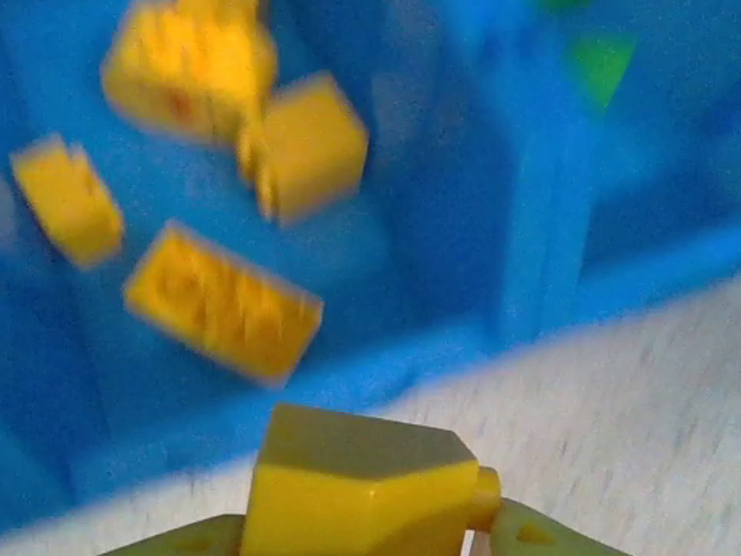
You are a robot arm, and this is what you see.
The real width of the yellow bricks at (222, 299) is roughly 3.5 cm.
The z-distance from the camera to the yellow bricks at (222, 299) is 21.5 cm.
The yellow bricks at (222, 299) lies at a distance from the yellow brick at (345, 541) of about 15.6 cm.
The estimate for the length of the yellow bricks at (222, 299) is 6.9 cm.
